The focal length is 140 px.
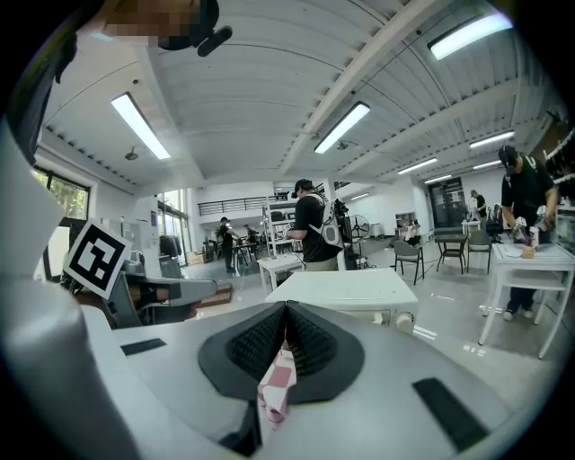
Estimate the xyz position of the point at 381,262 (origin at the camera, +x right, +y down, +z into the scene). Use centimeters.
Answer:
(266.7, 86.1, 337.3)

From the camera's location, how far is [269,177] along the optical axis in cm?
336.5

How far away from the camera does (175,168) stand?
7.151 ft

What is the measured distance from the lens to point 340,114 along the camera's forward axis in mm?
1664

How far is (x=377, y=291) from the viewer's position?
1.062ft

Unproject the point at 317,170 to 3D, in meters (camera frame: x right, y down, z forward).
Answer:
(0.882, -1.867, 3.778)

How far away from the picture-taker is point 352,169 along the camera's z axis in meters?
3.558

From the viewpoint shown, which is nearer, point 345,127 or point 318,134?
point 345,127

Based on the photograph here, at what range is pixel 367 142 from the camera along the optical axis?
2.437 m

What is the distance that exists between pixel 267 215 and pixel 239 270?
2123 millimetres

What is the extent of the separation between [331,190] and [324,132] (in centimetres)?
198.7

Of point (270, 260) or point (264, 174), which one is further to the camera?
point (264, 174)

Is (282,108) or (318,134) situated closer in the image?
(282,108)

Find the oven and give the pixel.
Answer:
[355,292]

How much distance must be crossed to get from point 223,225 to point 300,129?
3090mm

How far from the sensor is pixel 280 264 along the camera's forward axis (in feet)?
6.219

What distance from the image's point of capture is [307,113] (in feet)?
5.411

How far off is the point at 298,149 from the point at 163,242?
176.43 inches
